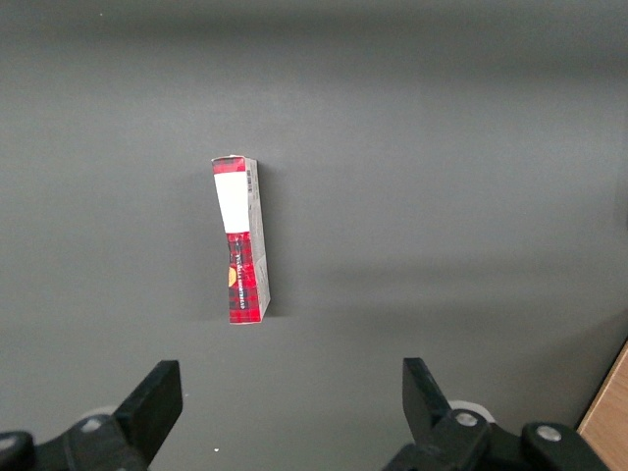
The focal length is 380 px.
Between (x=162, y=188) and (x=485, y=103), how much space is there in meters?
0.45

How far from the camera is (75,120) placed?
50.4cm

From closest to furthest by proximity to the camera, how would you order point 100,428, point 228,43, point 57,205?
point 100,428 < point 228,43 < point 57,205

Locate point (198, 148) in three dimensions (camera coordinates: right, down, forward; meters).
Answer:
(-0.159, -0.124, 0.511)

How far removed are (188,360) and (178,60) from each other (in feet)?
1.41

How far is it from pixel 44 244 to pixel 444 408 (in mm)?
603

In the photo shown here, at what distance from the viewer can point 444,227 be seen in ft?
1.75

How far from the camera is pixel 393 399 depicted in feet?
2.00

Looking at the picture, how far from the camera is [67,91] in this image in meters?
0.50

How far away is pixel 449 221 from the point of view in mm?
530

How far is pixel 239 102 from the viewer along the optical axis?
1.642 feet

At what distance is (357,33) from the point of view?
48.3 cm

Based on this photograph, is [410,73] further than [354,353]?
No

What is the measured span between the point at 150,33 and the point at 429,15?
1.168ft

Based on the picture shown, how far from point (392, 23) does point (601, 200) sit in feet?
1.24

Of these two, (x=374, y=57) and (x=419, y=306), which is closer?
(x=374, y=57)

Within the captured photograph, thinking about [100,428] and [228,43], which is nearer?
[100,428]

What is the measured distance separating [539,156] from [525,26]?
166 mm

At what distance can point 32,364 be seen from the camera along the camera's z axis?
57.2 centimetres

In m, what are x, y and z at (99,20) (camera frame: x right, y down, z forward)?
(-0.276, -0.281, 0.481)

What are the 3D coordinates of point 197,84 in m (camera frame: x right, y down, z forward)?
(-0.156, -0.204, 0.496)

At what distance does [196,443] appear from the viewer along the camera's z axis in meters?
0.60

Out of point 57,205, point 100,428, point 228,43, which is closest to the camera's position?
point 100,428
